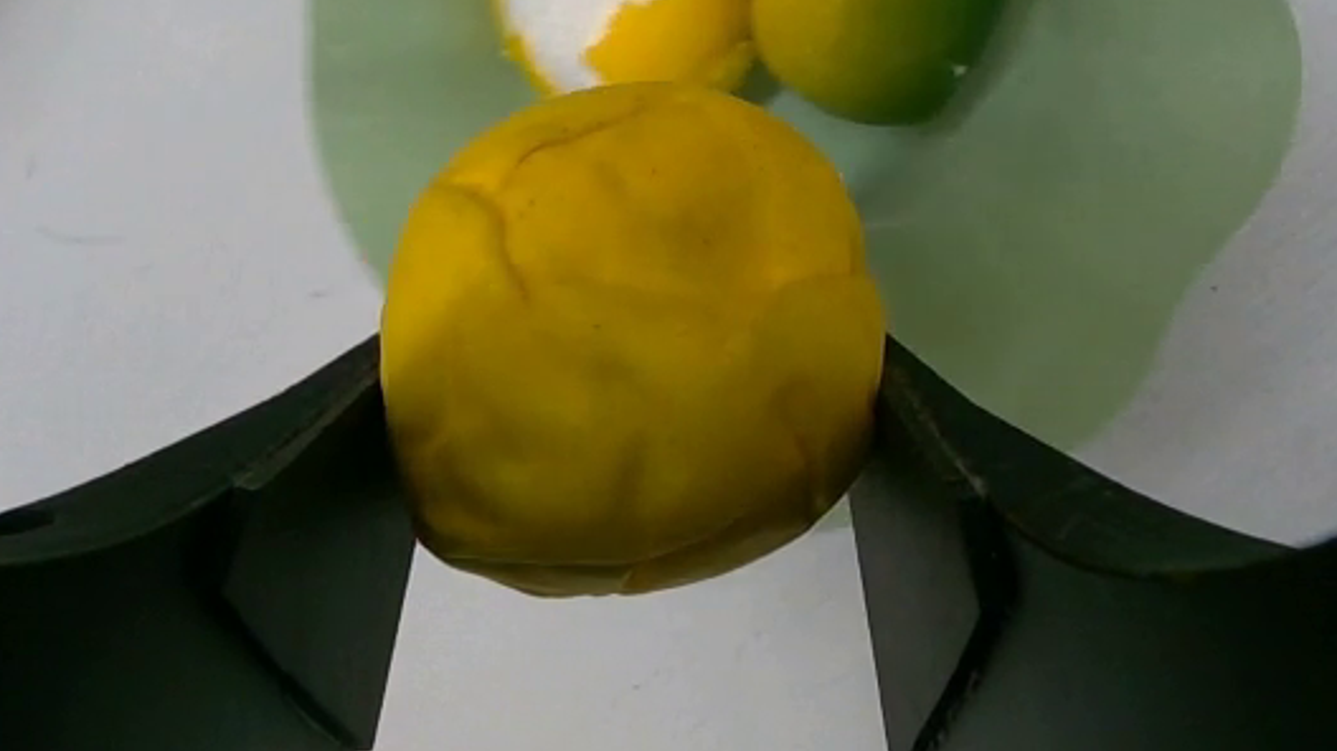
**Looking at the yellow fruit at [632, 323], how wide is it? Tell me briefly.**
The yellow fruit at [632, 323]: about 2.3 inches.

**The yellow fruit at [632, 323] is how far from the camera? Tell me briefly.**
About 4.2 inches.

